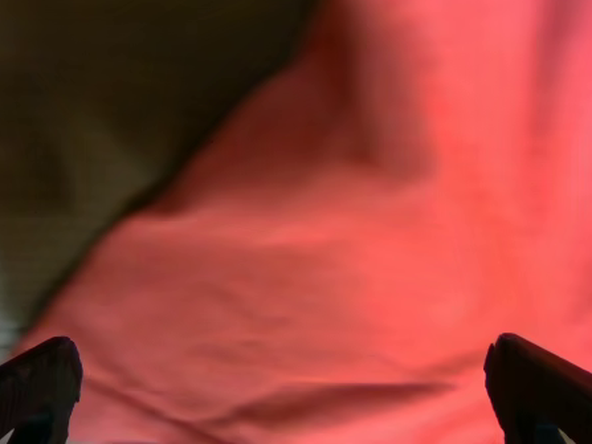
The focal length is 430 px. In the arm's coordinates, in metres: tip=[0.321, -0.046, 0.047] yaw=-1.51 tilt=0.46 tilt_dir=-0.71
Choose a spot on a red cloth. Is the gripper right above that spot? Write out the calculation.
Red cloth: pixel (409, 212)
Where the gripper would land: (230, 283)
Offset right in the picture ~ 0.069 m
Offset up in the picture ~ 0.022 m
Picture right, in the arm's axes = (cos(yaw), sin(yaw)) = (cos(-1.51), sin(-1.51)) = (0.061, -0.998)
Picture up, in the arm's axes = (-sin(yaw), cos(yaw)) = (0.998, 0.061)
Move = offset right * picture right + offset up * picture up = 0.069 * (0.061, -0.998) + 0.022 * (0.998, 0.061) = (0.026, -0.068) m
New position = tip + move = (0.321, -0.046) + (0.026, -0.068) = (0.347, -0.114) m
Length of the move = sqrt(0.026**2 + (-0.068)**2) = 0.073 m
Lined up (within 0.02 m)? 0.073 >= 0.02, so no
